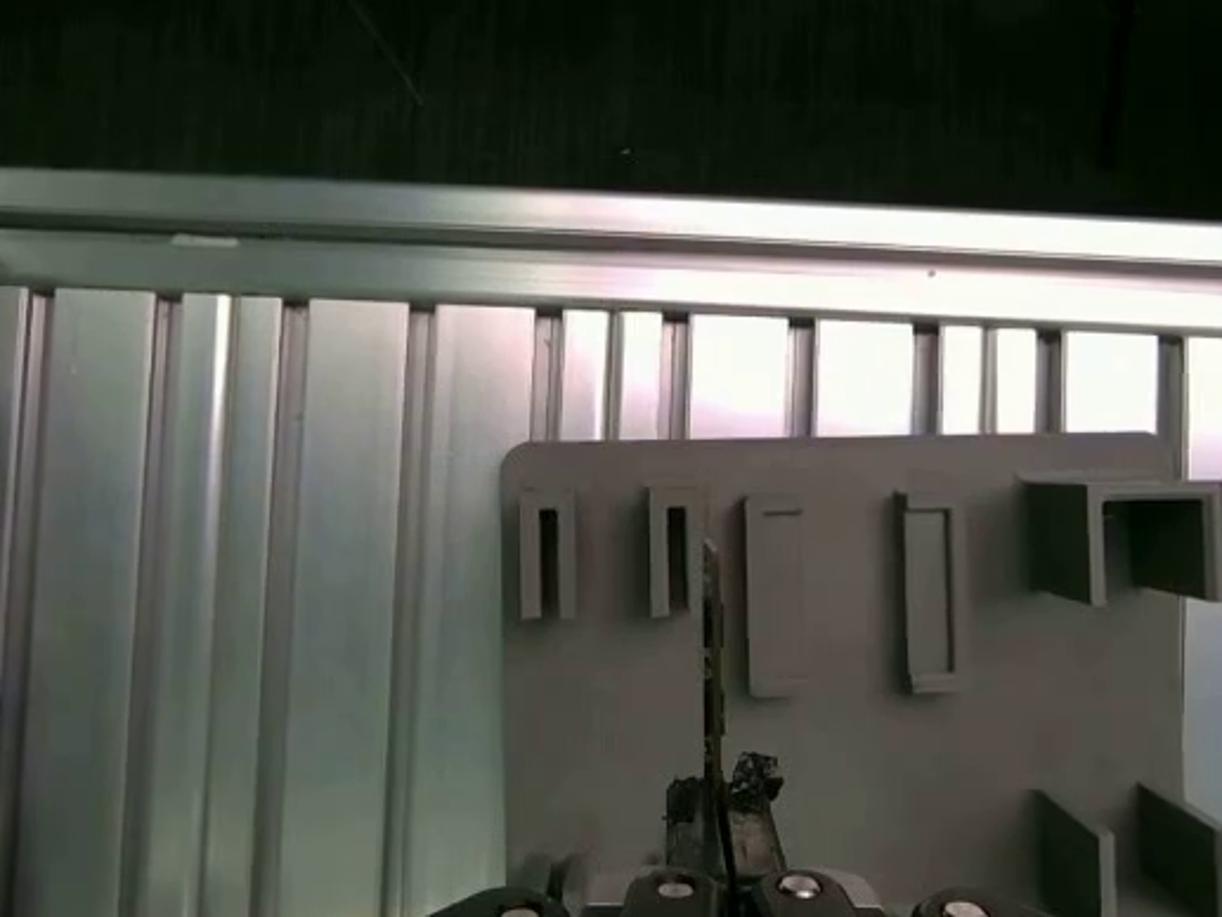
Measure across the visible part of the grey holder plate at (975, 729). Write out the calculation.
True size ≈ 20.7 cm
Edges: (507, 705), (1181, 695)
Size in the image = √((1181 − 507)² + (705 − 695)²) = 674 px
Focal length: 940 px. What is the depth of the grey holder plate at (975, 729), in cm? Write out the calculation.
Distance = focal length × true size / size in the image = 940 × 20.7 / 674 = 28.9 cm
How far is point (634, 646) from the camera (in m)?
0.282
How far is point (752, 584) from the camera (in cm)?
27.4
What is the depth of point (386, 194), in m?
0.290
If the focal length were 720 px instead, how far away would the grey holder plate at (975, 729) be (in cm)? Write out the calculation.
Distance = focal length × true size / size in the image = 720 × 20.7 / 674 = 22.1 cm
